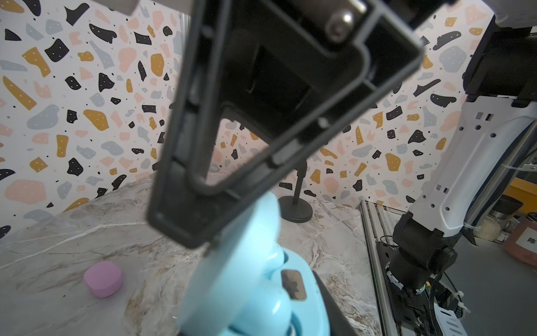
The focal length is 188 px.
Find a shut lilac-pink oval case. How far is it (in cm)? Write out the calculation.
Pixel: (102, 279)
Edges: (95, 264), (114, 294)
Size in the image = sqrt((114 - 95)^2 + (294 - 264)^2) = 36 px
Physical size: about 6.1 cm
Distance from the camera = focal length * physical size / size in the image = 188 * 6.1 / 36 = 31.9 cm
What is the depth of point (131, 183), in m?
0.594
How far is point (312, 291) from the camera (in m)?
0.068
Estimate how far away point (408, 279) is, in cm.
36.6
